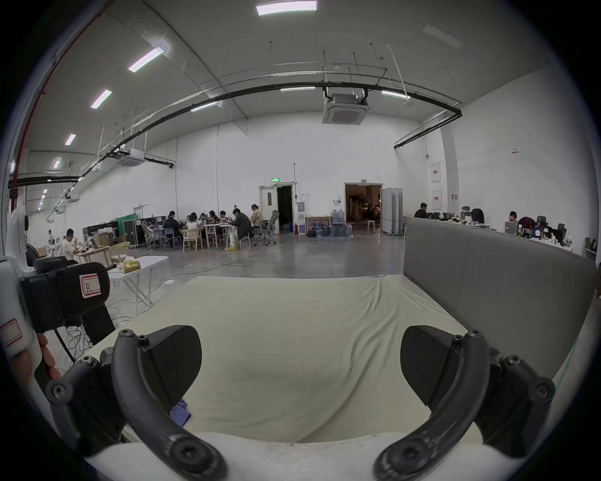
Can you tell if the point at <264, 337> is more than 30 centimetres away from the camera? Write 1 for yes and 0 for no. 1
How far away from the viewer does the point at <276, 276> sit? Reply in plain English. It's roughly 299 centimetres from the lens.
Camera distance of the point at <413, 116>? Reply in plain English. 567 centimetres or so.
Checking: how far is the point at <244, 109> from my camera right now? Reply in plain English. The camera is 566 centimetres from the point at <244, 109>.
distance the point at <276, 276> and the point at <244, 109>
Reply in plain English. I'd say 671 centimetres.
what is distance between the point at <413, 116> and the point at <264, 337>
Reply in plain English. They're about 939 centimetres apart.
